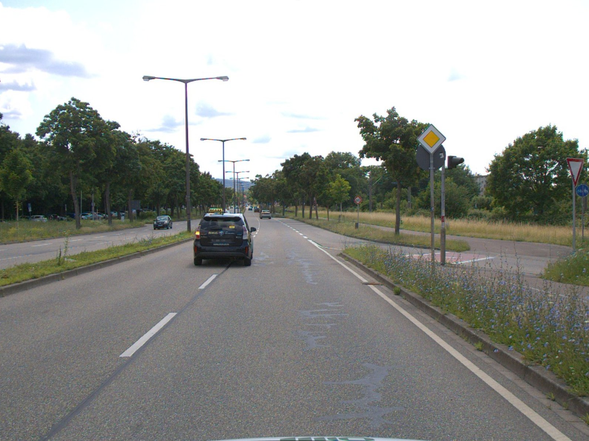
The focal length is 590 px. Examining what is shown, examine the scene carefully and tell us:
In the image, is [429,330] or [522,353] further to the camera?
[429,330]

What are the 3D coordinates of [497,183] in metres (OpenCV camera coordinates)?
(23.49, -4.04, 68.88)

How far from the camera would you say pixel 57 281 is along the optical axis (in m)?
13.6

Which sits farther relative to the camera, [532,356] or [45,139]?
[45,139]

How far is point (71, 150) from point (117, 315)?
51308 millimetres

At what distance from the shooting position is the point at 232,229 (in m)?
17.0

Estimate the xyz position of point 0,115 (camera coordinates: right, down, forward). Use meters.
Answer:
(-16.14, -5.48, 32.58)

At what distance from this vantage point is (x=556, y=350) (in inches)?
225

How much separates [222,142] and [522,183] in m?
35.3

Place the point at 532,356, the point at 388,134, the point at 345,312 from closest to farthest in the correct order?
the point at 532,356 < the point at 345,312 < the point at 388,134

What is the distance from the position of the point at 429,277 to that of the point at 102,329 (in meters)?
5.53

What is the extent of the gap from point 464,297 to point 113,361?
4.45 m

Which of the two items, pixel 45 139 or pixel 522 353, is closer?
pixel 522 353

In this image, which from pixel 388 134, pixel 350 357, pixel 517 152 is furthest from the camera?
pixel 517 152

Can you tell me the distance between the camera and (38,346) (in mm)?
7018

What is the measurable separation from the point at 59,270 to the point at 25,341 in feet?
24.1

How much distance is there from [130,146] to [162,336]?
63310mm

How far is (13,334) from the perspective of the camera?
7.79 m

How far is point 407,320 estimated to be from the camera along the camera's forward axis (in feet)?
29.4

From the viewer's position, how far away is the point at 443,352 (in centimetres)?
690

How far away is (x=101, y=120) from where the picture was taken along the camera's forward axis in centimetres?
5861

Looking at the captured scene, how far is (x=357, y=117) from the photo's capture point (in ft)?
129

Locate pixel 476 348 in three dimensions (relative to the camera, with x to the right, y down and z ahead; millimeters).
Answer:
(2193, 1473, 7182)
